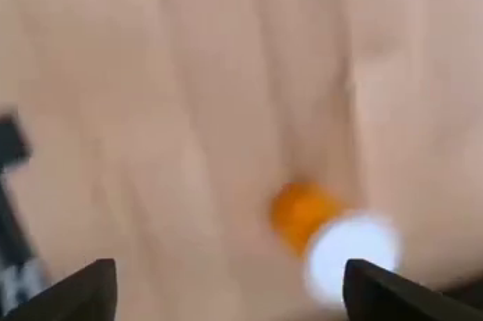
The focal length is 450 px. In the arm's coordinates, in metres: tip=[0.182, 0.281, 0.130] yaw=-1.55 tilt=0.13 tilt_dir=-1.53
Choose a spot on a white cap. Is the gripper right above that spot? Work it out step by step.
White cap: pixel (358, 236)
Spot straight below the gripper: (176, 140)
Gap right in the picture ≈ 0.077 m
Gap up in the picture ≈ -0.033 m
Picture right, in the arm's axes = (cos(yaw), sin(yaw)) = (cos(-1.55), sin(-1.55)) = (0.021, -1.000)
Picture up, in the arm's axes = (-sin(yaw), cos(yaw)) = (1.000, 0.021)
Move = gap right × picture right + gap up × picture up = 0.077 × (0.021, -1.000) + (-0.033) × (1.000, 0.021) = (-0.031, -0.078) m
New position = tip + move = (0.182, 0.281) + (-0.031, -0.078) = (0.151, 0.203) m
Length of the move = √((-0.031)² + (-0.078)²) = 0.084 m
Lined up (within 0.02 m)? 0.084 ≥ 0.02, so no
